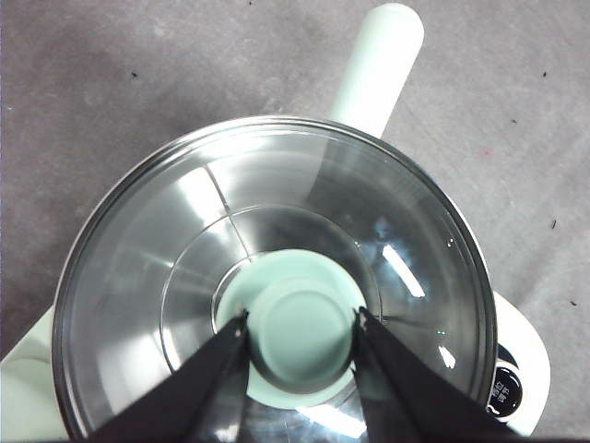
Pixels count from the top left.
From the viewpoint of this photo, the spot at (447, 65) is 34.0 cm away.
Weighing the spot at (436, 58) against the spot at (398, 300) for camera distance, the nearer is the spot at (398, 300).
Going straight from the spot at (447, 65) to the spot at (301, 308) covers 29.8 cm.
